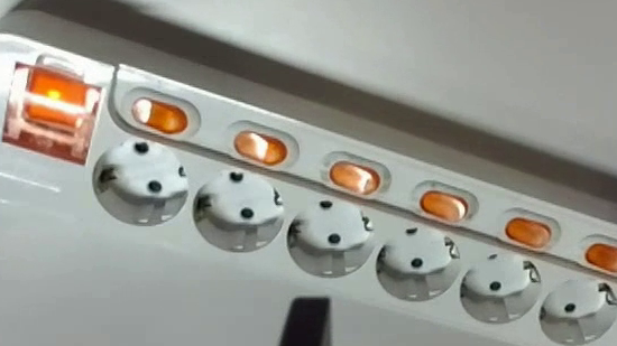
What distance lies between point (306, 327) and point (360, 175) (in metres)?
0.219

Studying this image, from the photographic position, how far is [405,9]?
14.19 inches

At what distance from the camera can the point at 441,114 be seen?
380mm

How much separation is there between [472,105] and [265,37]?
0.099 m

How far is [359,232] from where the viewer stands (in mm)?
379

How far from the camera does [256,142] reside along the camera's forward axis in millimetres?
352

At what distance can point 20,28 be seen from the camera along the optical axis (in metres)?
0.339

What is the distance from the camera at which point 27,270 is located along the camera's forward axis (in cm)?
41.7

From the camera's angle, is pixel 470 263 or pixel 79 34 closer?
pixel 79 34

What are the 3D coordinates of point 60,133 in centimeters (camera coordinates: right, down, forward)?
(-9.9, -1.5, 34.7)

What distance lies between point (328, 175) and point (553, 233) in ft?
0.353

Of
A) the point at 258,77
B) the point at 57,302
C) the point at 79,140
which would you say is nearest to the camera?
the point at 79,140

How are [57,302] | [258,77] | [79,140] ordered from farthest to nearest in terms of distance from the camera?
[57,302] → [258,77] → [79,140]

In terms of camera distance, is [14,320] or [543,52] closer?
[543,52]

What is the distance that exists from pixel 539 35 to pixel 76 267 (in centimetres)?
24.6

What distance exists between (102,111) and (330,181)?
3.80 inches

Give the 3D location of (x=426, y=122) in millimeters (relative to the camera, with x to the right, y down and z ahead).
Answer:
(55, -23, 382)

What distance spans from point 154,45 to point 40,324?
161mm

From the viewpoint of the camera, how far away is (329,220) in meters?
0.377

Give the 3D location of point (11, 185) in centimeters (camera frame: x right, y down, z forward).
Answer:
(-12.1, 0.6, 35.6)

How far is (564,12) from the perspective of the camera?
36.0 cm

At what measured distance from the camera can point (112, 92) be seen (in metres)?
0.342

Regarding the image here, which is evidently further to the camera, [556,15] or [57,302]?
[57,302]
